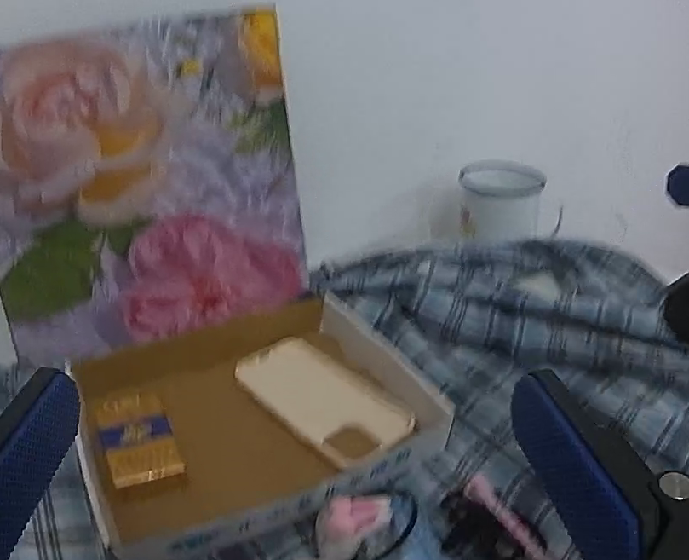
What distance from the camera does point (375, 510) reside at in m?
0.284

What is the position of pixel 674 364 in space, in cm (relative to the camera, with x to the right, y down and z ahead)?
(29.9, 8.4, 40.4)

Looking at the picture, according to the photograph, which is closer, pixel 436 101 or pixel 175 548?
pixel 175 548

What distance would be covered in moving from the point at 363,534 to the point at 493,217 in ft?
1.308

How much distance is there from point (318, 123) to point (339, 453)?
0.345 m

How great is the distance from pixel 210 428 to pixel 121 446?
0.071m

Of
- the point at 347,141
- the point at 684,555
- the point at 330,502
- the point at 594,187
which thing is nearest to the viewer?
the point at 684,555

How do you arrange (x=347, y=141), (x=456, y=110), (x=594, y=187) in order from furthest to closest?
1. (x=594, y=187)
2. (x=456, y=110)
3. (x=347, y=141)

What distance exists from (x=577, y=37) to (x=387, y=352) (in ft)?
2.037

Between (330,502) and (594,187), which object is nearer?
(330,502)

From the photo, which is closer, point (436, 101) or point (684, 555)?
point (684, 555)

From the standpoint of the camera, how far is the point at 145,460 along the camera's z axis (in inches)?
12.55

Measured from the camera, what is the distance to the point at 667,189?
0.198 m

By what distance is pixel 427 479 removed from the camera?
1.115 feet

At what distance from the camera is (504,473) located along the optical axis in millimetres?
337

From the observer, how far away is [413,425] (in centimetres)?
37.9

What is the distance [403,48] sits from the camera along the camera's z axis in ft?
1.835

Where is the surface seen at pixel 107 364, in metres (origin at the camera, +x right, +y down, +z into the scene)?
(-0.186, 0.071, 0.384)

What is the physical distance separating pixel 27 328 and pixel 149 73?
253 mm

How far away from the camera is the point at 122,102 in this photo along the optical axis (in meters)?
0.398

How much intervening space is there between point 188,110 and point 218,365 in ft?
0.729

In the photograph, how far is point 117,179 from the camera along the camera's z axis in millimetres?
413

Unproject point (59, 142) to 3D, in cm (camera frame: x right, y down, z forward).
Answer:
(-23.9, -11.1, 38.3)
